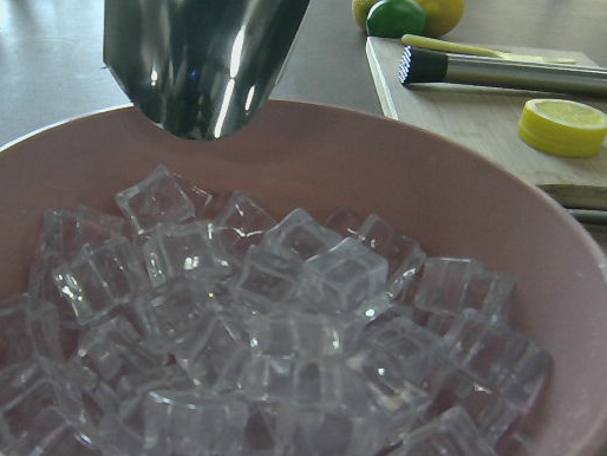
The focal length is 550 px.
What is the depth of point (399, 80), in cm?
51.0
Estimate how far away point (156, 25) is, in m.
0.208
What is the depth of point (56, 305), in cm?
20.3
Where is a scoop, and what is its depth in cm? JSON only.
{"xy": [197, 50], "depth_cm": 20.9}
